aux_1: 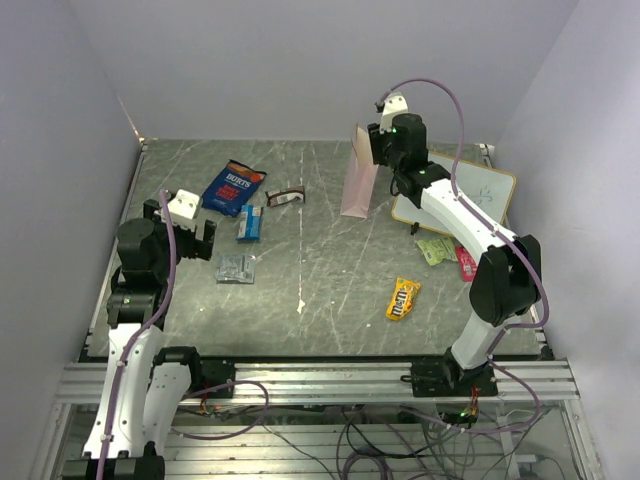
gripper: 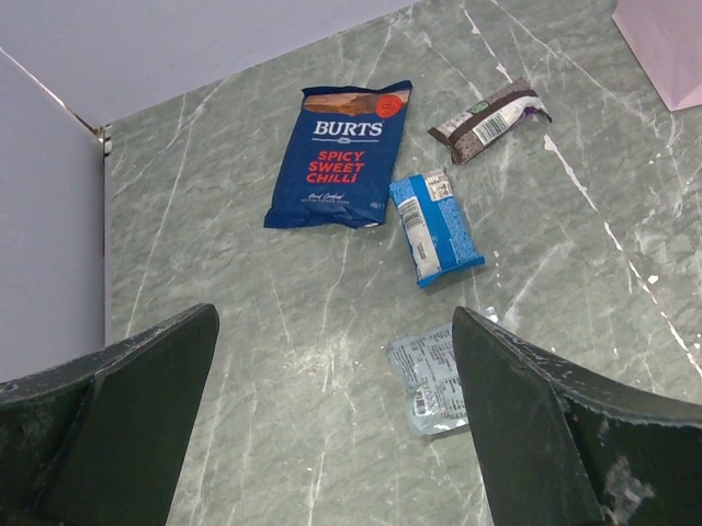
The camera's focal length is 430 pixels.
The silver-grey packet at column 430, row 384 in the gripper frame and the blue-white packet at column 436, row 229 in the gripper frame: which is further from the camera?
The blue-white packet

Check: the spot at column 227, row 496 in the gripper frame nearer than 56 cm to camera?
Yes

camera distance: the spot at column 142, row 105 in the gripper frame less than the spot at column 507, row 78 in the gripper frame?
No

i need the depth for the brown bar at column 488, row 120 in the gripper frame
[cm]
43.6 cm

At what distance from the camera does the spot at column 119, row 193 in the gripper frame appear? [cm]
54.2 cm

